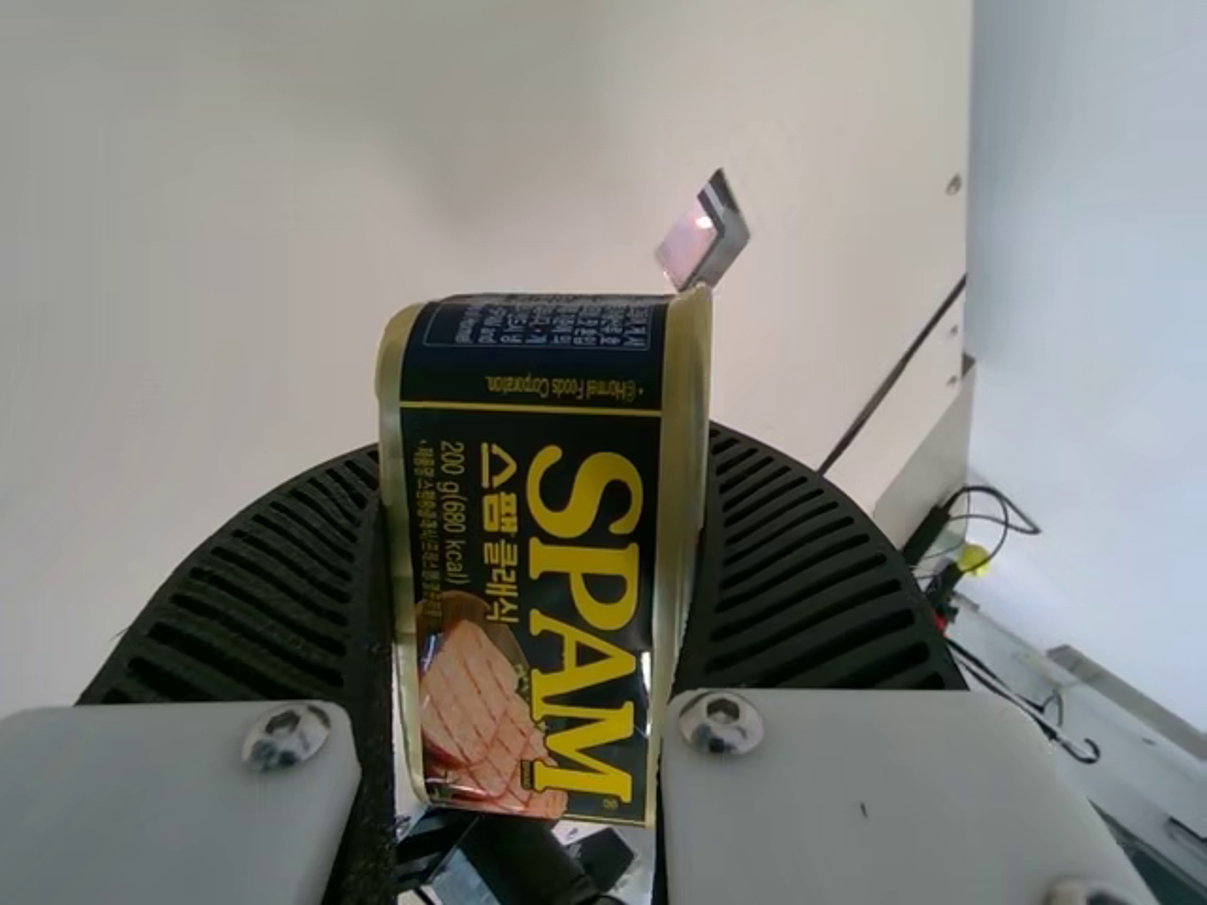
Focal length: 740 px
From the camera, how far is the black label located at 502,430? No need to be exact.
10 cm
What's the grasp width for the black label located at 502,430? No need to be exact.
4 cm
